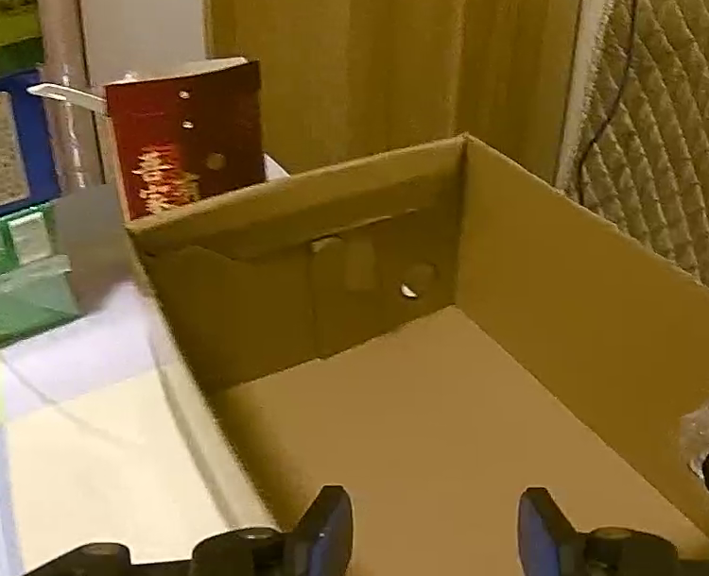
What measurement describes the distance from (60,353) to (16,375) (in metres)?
0.034

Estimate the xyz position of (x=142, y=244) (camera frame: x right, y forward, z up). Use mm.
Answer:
(-106, 341, 23)

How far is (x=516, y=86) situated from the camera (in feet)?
2.821

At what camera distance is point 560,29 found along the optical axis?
0.847m

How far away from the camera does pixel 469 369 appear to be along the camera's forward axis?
1.425 feet

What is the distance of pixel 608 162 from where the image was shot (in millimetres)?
794

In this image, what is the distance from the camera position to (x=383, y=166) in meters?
0.390

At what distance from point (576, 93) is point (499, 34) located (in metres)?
0.152

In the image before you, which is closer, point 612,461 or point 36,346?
point 612,461

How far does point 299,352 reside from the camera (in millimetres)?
430

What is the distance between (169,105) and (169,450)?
0.204 m

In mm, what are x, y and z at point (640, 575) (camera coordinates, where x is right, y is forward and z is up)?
(37, 81, -38)

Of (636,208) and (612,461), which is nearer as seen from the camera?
(612,461)

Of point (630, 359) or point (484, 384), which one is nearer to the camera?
point (630, 359)

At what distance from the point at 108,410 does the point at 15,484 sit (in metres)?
0.076

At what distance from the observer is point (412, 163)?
0.398 m

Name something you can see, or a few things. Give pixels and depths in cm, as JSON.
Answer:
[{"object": "worktop", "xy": [8, 449], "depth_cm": 38.2}]

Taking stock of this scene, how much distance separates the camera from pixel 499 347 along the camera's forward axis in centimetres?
44.9
